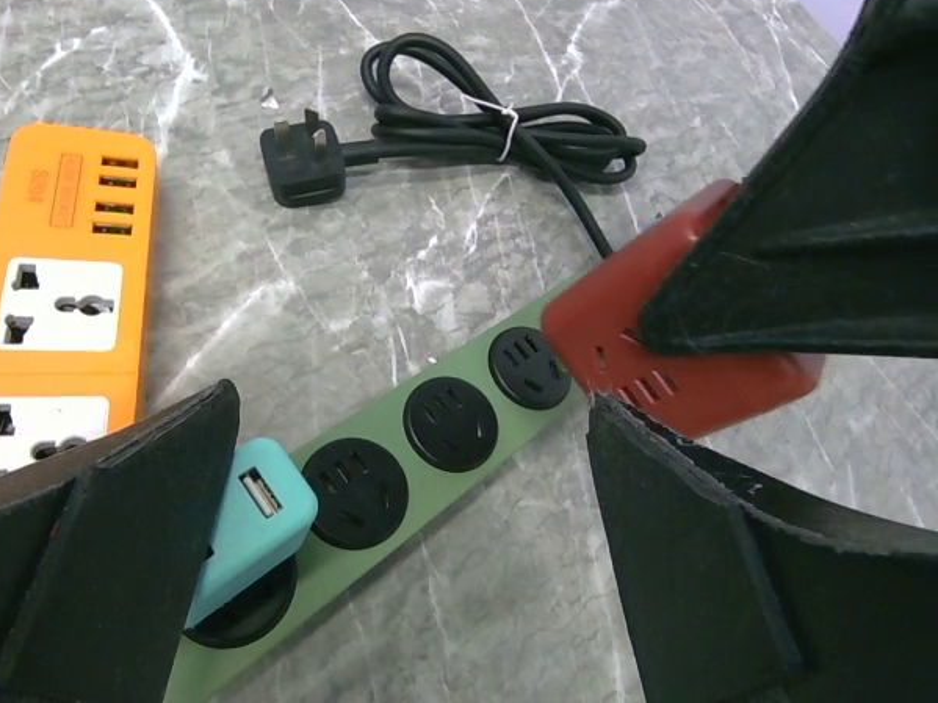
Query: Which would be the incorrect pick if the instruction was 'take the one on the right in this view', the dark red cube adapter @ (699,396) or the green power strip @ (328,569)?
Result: The green power strip
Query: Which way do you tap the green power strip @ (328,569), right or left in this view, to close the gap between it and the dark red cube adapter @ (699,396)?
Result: Right
